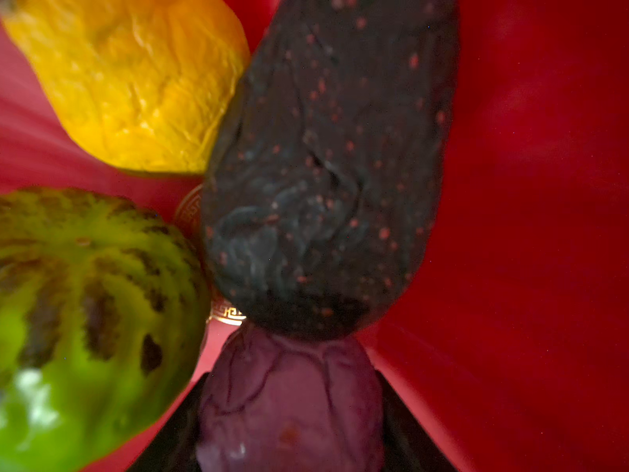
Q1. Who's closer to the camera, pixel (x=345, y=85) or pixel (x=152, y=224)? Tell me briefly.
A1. Pretty sure it's pixel (x=345, y=85).

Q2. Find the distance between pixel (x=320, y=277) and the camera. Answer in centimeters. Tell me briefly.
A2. It's about 5.0 centimeters away.

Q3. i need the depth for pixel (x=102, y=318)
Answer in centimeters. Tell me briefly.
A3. Approximately 5.6 centimeters.

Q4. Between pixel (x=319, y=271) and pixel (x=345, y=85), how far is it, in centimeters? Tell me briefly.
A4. Straight line: 3.1 centimeters.

